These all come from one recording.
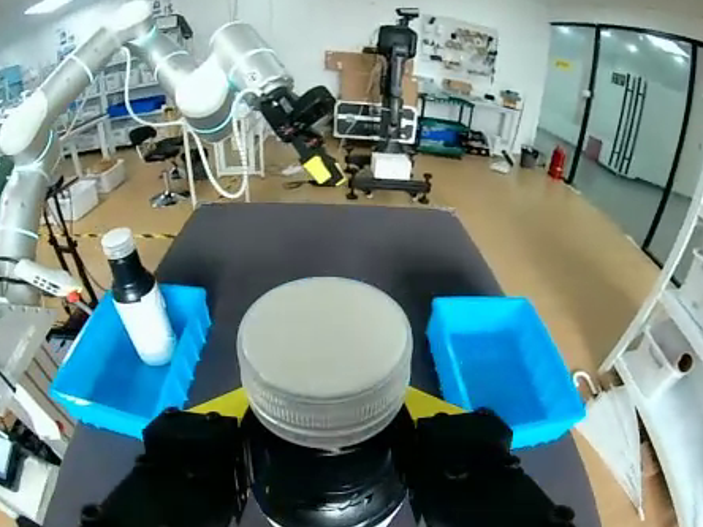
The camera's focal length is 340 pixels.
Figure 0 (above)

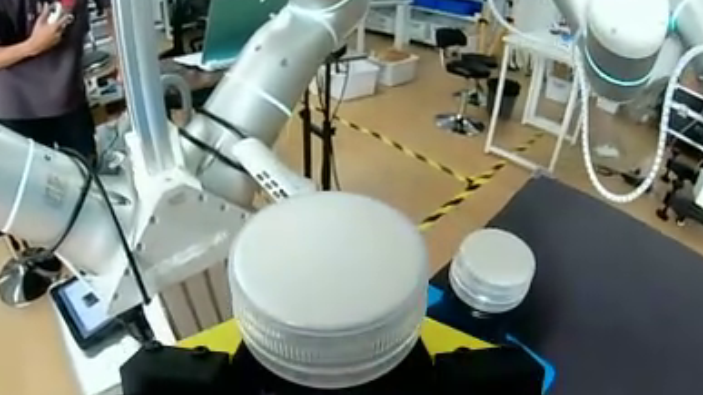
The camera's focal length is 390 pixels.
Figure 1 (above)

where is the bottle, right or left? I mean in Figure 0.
left
